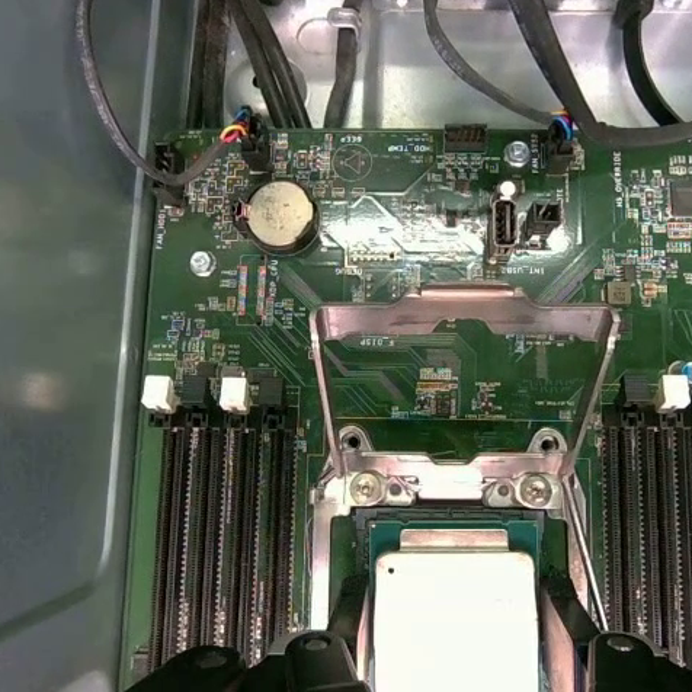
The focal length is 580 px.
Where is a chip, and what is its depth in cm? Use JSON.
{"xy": [688, 194], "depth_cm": 17.3}
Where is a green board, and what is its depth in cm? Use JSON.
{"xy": [659, 220], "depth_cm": 17.2}
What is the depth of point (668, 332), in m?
0.168
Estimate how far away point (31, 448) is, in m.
0.125
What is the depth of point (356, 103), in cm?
19.7
